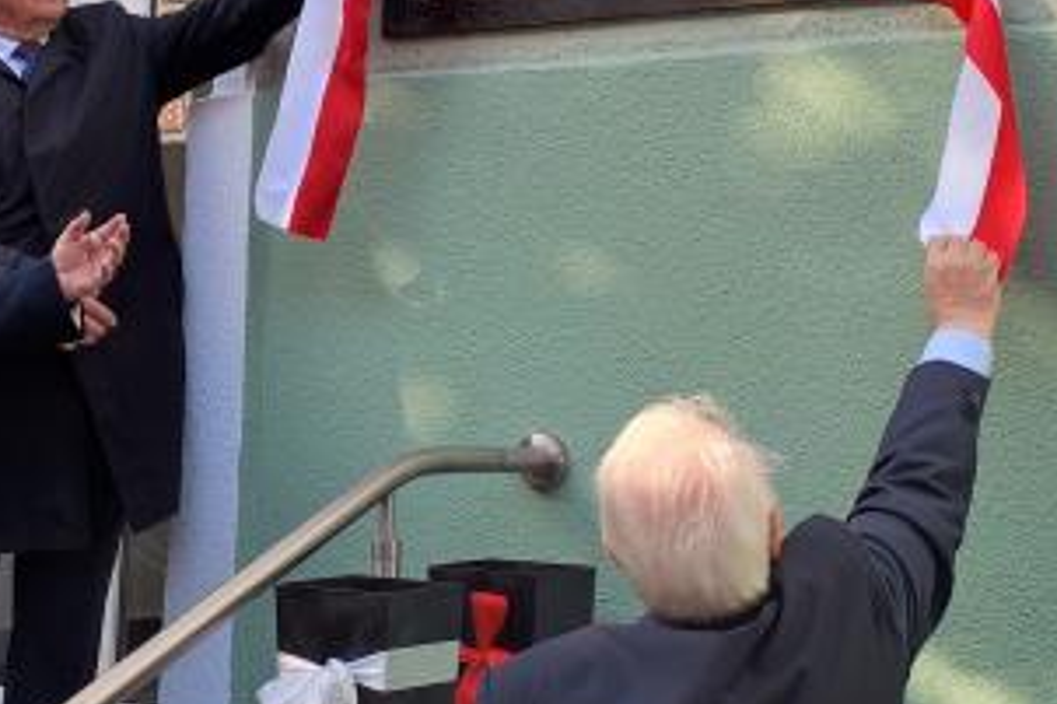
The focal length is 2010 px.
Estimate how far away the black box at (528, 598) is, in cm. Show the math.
Opposite edges: (427, 576), (596, 584)
Physical size ≈ 26.2 cm
Apparent size = √((596 − 427)² + (584 − 576)²) = 169 px
Depth = focal length × physical size / apparent size = 2010 × 26.2 / 169 = 311.6 cm
